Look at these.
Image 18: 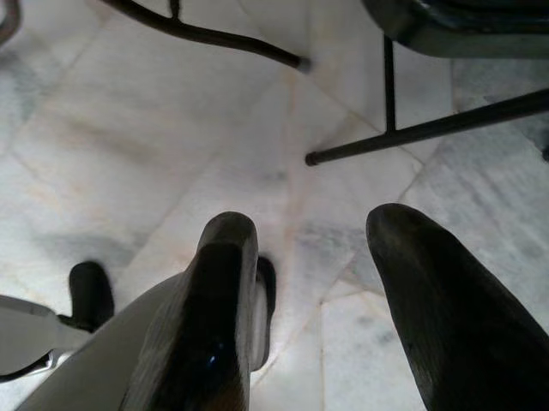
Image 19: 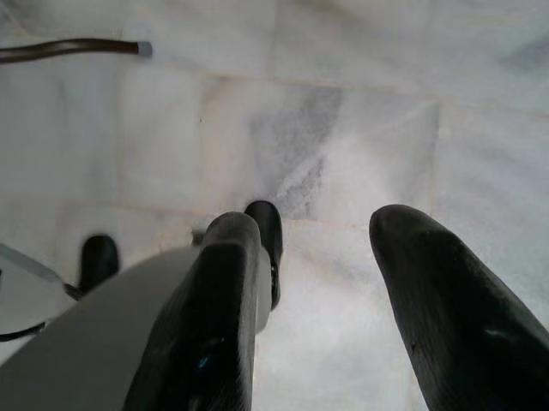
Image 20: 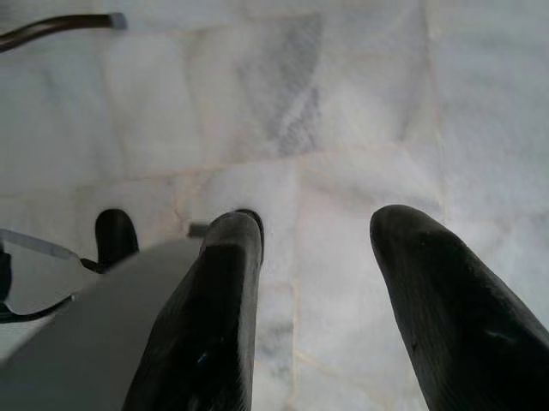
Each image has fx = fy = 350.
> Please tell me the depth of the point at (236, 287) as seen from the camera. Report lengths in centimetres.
6.3
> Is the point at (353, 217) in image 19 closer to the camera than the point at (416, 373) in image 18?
Nope.
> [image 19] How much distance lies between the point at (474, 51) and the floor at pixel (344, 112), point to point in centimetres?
26.6
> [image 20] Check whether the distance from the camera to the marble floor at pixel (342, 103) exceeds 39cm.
Yep.
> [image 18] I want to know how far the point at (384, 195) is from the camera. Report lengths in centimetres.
63.6
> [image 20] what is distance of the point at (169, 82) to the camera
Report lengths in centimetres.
62.7
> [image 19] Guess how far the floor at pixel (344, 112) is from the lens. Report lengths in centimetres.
63.2
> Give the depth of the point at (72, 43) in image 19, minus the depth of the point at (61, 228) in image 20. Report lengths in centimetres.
-11.0
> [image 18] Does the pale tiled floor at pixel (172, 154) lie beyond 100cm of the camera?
Nope.
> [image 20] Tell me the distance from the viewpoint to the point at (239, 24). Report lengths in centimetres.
61.8
